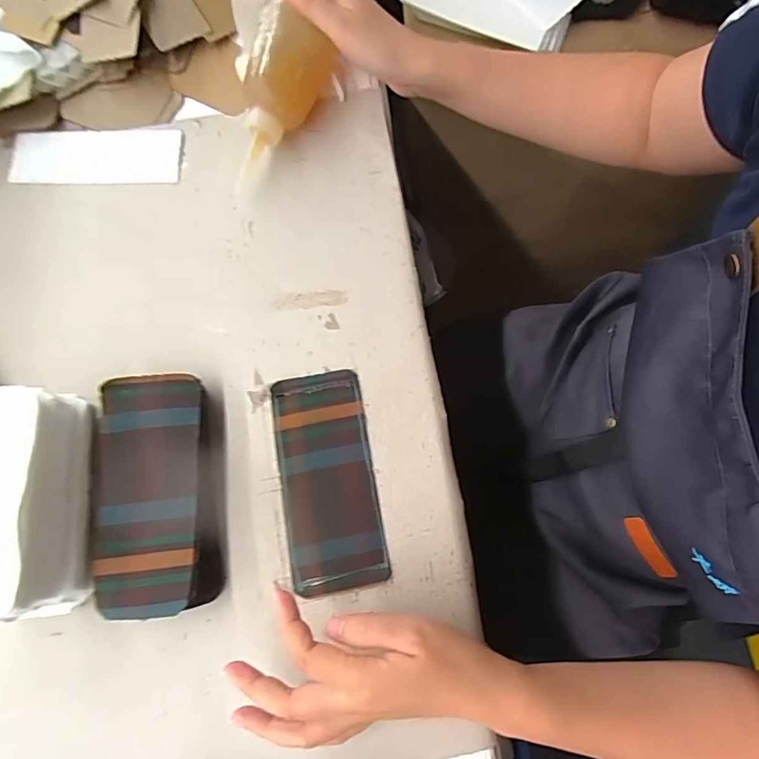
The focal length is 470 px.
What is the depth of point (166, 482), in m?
0.34
